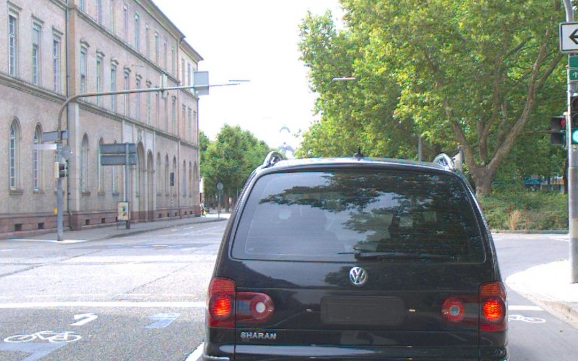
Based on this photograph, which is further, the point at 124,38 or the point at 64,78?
the point at 124,38

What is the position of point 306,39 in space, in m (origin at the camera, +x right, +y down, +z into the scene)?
(1.10, -8.32, 62.30)

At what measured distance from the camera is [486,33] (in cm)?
3633

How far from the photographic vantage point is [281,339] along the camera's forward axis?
203 inches

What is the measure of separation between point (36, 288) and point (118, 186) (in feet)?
132

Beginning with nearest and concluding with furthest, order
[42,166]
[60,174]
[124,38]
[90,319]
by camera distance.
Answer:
[90,319], [60,174], [42,166], [124,38]

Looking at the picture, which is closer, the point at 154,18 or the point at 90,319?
the point at 90,319

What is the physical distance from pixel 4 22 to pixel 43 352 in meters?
31.5

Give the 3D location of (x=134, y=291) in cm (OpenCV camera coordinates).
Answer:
(-245, 170, 1614)

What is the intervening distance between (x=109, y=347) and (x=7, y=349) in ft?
3.30

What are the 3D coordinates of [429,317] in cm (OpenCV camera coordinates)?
(73, 68, 518)

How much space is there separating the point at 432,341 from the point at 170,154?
69.7 meters

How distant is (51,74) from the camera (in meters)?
45.6

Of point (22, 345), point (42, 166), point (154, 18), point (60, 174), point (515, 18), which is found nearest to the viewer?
point (22, 345)

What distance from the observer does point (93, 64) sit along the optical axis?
171ft

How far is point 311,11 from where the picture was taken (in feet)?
204

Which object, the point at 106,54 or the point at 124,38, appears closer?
the point at 106,54

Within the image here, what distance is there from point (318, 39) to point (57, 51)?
61.2 ft

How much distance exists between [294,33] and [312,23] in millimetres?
1231

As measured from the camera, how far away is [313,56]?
201ft

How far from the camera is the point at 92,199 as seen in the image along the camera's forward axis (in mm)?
51136

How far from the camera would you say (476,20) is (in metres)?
36.8

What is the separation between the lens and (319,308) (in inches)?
202
